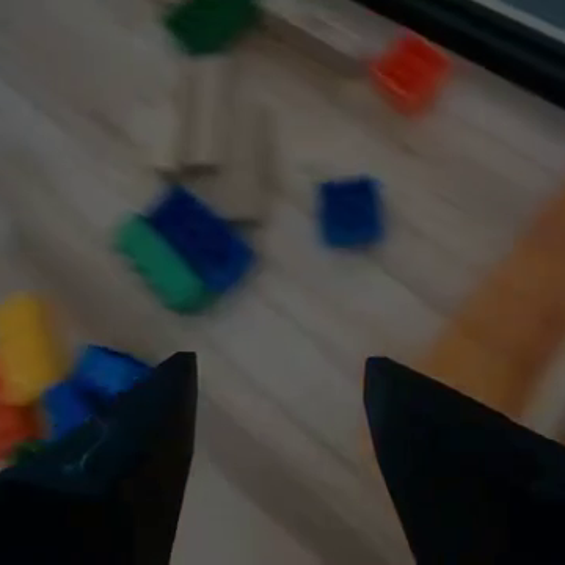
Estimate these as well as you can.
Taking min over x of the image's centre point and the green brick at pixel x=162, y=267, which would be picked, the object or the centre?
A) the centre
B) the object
B
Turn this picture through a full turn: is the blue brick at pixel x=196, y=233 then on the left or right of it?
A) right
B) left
B
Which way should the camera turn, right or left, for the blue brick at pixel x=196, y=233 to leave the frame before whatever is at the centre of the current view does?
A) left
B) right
B
